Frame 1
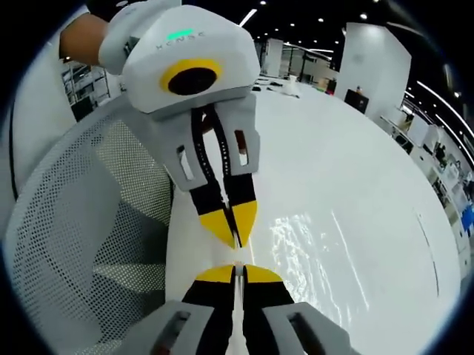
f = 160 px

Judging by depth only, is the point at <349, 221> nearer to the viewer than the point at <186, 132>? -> nope
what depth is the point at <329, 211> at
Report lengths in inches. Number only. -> 8.5
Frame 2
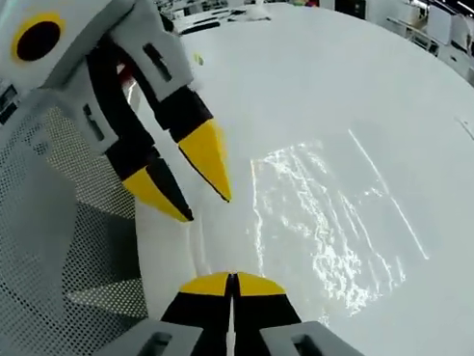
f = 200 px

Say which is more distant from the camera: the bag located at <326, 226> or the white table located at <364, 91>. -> white table
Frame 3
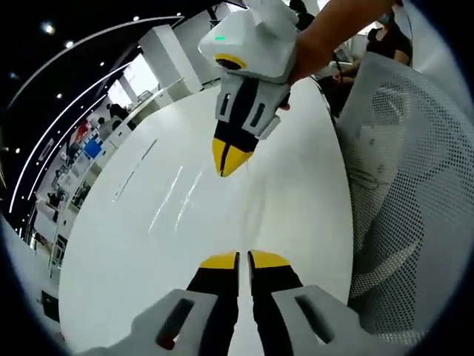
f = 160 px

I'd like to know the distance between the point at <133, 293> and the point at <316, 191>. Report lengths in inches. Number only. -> 14.2
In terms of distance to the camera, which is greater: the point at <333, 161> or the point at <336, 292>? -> point at <333, 161>
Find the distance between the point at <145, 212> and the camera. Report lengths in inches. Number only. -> 11.8
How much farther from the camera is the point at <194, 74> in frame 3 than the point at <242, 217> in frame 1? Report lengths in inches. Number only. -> 129.7
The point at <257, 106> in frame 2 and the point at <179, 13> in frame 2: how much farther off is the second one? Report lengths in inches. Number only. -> 27.0
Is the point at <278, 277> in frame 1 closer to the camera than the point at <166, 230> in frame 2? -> yep
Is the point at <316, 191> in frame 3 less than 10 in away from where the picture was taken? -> yep
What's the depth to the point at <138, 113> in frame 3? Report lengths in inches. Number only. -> 94.0
